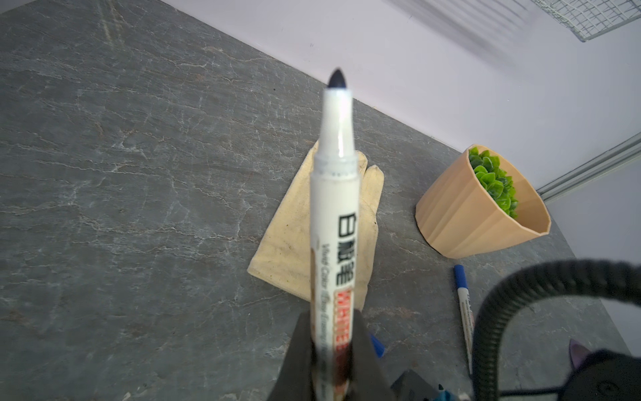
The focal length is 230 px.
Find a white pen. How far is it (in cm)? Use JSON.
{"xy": [335, 181], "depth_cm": 5.4}
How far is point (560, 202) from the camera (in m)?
0.655
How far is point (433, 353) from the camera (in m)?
0.268
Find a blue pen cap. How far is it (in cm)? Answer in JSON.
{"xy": [459, 272], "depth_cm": 34.2}
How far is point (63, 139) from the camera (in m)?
0.230
